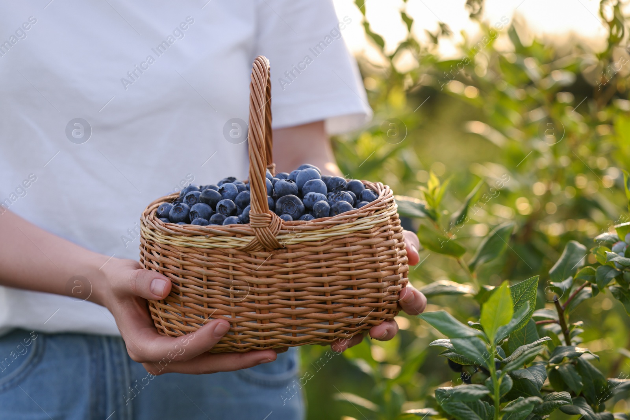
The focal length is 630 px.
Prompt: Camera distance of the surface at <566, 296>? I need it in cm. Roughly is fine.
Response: 53

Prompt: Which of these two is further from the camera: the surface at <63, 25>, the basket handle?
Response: surface at <63, 25>

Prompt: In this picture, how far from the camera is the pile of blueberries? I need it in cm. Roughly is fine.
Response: 52

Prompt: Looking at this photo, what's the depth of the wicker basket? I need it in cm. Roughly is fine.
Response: 49

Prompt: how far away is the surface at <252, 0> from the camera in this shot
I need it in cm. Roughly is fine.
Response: 71

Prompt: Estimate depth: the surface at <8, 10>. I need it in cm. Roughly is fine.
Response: 60

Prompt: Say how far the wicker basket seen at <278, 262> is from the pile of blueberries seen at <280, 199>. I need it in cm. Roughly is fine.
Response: 6

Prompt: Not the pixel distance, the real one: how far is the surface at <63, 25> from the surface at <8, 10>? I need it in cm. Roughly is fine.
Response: 5

